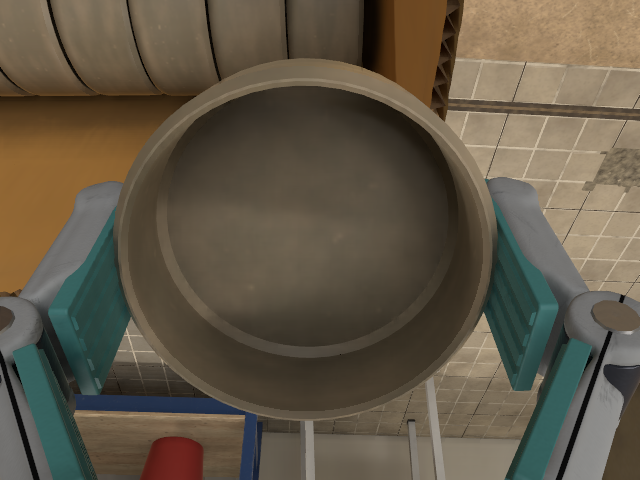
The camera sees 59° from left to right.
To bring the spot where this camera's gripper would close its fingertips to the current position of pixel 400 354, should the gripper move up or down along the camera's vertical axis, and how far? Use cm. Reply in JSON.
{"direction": "down", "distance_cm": 3.0}

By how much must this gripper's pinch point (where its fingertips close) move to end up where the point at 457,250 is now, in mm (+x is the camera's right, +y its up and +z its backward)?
(37, -4, -4)

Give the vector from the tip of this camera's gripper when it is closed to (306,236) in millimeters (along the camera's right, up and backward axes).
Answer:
(0, 0, -8)

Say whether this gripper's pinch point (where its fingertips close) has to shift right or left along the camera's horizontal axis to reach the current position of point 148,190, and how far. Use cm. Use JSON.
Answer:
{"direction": "left", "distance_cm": 3.5}

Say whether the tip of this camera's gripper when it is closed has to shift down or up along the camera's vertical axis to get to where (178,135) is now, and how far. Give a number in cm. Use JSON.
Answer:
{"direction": "up", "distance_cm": 2.1}

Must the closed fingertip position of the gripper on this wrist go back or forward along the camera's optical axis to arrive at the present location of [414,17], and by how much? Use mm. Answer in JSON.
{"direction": "forward", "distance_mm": 81}

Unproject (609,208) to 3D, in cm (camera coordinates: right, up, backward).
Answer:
(86.8, 9.4, -168.9)

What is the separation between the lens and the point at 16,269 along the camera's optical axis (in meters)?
0.276

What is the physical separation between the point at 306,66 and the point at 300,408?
78 millimetres

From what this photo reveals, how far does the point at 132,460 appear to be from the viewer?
2354 mm

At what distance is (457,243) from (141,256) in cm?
7.6

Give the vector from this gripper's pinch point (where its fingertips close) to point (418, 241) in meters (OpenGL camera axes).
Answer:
(0.028, -0.001, -0.008)

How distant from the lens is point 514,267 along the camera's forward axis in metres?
0.111

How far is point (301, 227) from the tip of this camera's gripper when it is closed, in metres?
0.007

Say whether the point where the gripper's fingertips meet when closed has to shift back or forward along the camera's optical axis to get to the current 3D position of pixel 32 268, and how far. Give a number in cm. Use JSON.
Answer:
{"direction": "forward", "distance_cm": 14.0}

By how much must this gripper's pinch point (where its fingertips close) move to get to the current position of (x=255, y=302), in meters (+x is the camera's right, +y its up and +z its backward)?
(-0.014, -0.018, -0.015)

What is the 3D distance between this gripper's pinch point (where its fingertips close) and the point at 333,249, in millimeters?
12

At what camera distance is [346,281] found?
149 millimetres

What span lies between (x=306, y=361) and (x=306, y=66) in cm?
8.1

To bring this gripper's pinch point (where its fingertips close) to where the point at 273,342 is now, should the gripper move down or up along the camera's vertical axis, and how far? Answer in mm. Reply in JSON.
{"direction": "down", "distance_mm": 29}
